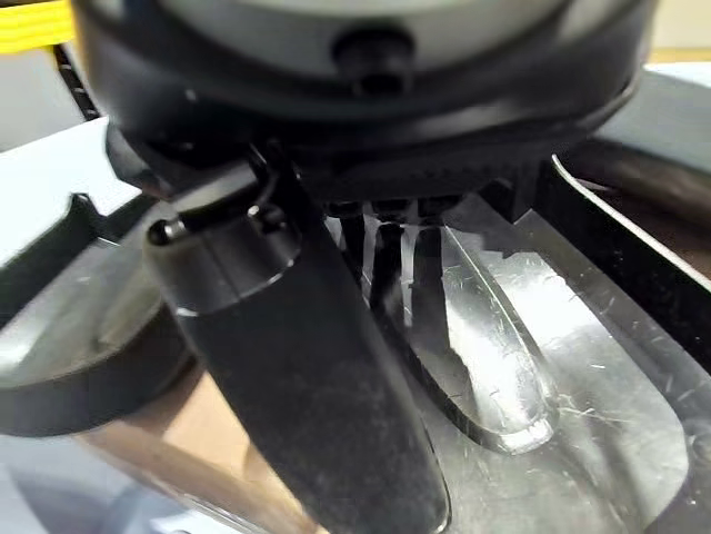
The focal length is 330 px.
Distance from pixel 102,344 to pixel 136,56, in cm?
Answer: Best guess: 13.8 cm.
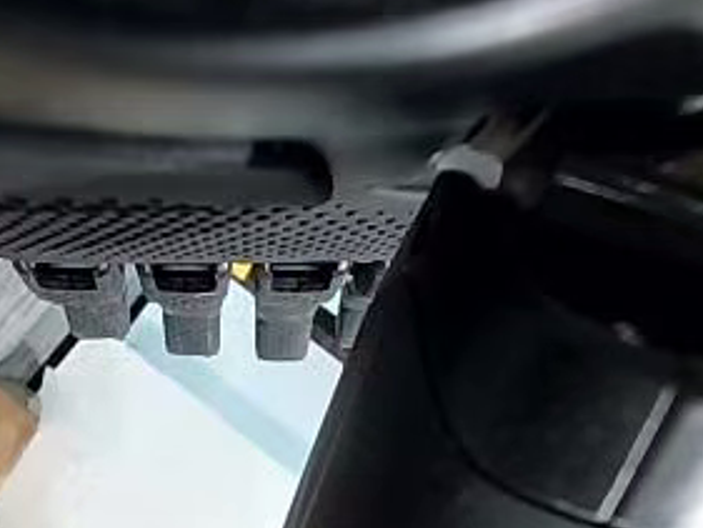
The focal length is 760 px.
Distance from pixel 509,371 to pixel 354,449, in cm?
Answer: Best guess: 1.6 cm.
